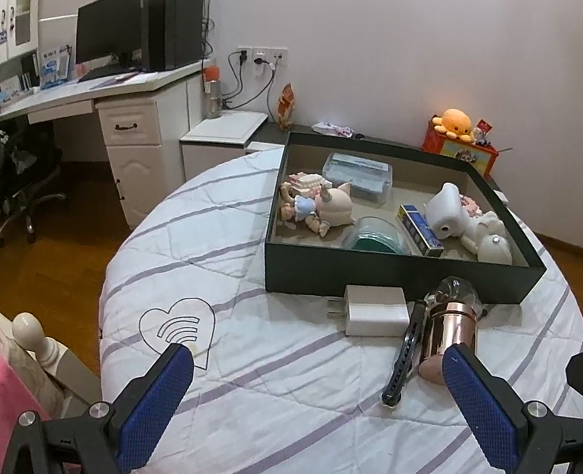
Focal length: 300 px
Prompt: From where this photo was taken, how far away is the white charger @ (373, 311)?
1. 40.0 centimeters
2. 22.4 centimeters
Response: 2

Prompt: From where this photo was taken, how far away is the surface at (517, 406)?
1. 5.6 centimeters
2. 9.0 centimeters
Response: 1

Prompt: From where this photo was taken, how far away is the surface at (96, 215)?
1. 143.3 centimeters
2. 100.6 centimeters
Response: 1

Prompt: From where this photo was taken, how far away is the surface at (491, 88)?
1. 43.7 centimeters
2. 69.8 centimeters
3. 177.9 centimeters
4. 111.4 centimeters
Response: 4

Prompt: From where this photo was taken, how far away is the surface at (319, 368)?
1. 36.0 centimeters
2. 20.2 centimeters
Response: 2

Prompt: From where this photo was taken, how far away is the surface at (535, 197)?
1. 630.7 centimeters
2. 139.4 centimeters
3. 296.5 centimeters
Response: 2

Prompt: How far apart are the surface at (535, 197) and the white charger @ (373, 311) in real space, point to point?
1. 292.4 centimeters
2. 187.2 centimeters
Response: 2

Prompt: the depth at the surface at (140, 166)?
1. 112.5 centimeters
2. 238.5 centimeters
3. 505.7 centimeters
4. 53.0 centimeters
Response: 1

